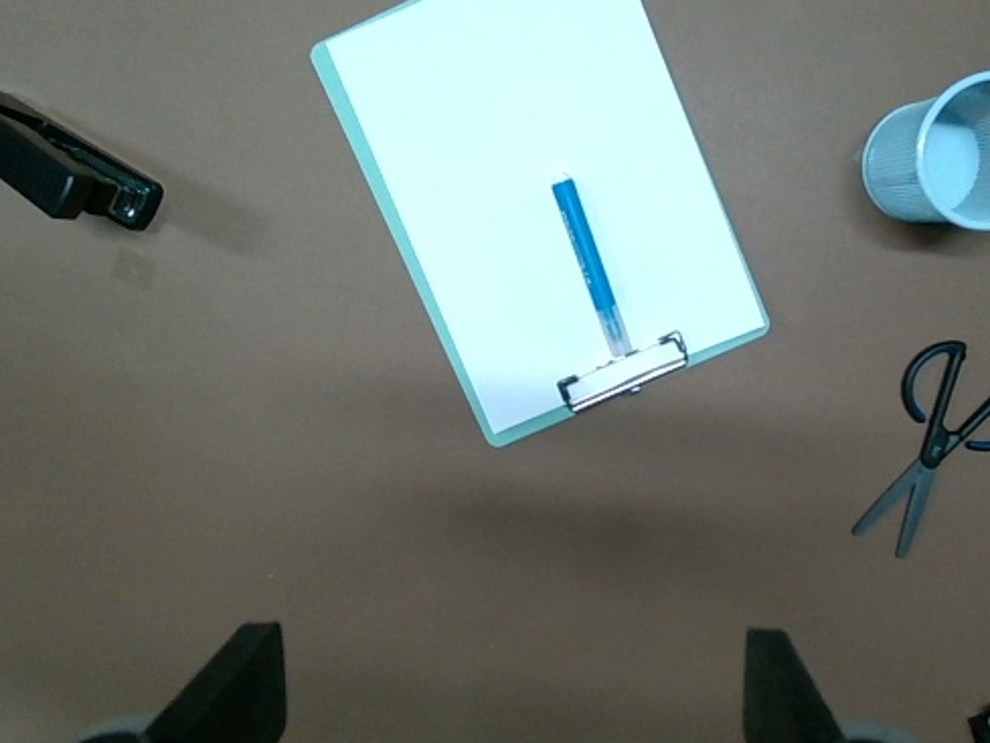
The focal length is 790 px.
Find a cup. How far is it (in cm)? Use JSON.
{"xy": [976, 156], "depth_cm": 52.4}
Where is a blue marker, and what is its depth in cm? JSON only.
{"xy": [565, 193], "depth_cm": 54.0}
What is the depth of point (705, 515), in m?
0.582
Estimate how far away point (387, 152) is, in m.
0.547
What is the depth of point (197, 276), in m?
0.564
